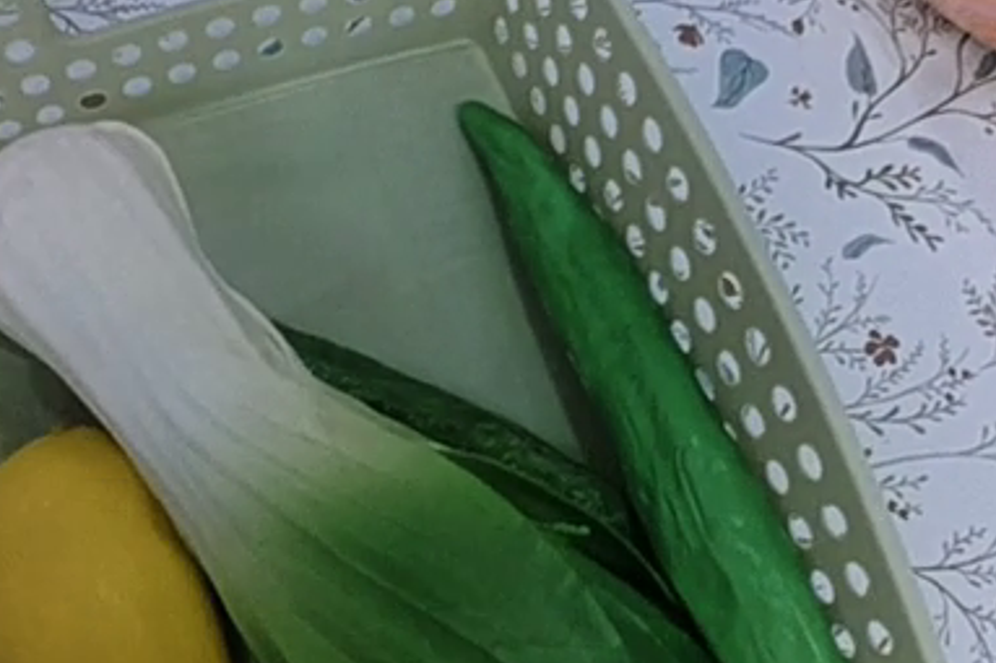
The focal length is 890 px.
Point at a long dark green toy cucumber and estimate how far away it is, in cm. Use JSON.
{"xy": [729, 560], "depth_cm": 19.7}
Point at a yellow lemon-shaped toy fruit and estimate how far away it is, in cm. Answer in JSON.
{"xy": [87, 612], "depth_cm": 17.4}
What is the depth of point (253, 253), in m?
0.27
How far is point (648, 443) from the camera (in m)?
0.21
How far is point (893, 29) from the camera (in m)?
0.34
